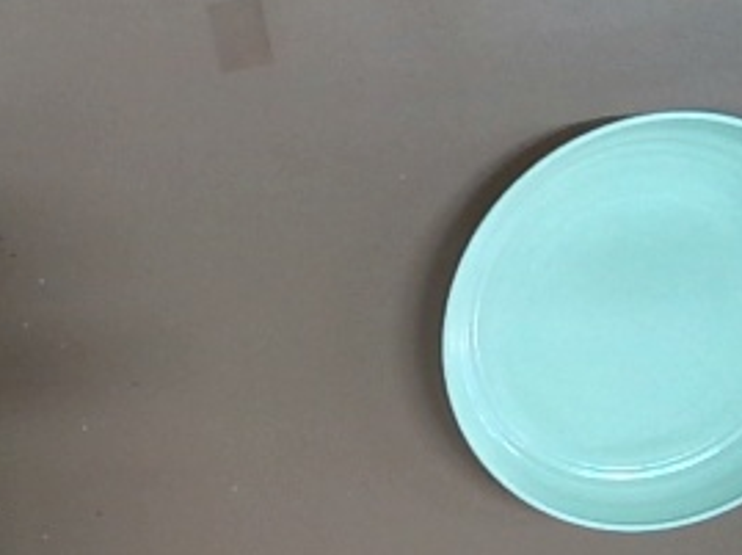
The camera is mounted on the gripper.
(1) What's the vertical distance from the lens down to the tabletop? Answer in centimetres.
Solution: 47.3
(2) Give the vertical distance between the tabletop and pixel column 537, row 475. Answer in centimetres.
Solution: 1.7
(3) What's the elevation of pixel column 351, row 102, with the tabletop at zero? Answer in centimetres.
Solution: 0.0
